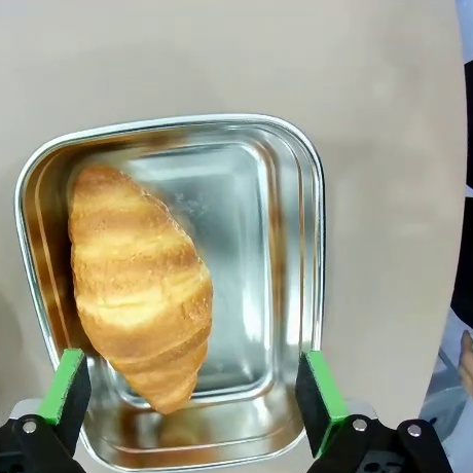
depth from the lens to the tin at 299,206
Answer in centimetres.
Approx. 16.2 centimetres.
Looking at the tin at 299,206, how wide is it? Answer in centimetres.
Approx. 12.9 centimetres.
